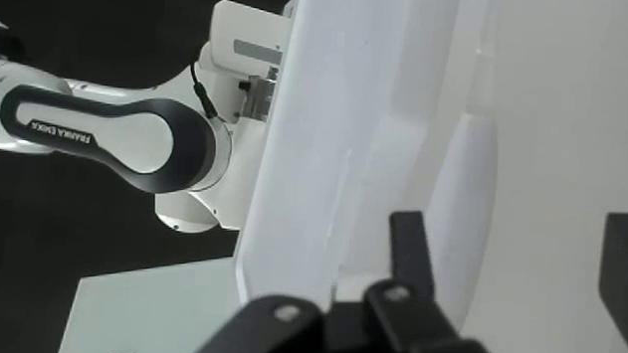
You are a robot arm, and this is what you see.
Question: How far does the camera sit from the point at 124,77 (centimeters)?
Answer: It's 215.4 cm away.

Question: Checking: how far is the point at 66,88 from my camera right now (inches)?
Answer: Estimated at 36.0 in.

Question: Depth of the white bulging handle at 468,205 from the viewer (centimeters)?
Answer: It's about 21.7 cm away.

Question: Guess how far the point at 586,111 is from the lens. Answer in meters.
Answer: The camera is 0.230 m from the point at 586,111.

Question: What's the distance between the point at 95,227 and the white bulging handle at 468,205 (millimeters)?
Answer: The distance is about 1962 mm.

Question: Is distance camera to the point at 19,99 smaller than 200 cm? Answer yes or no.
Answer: yes

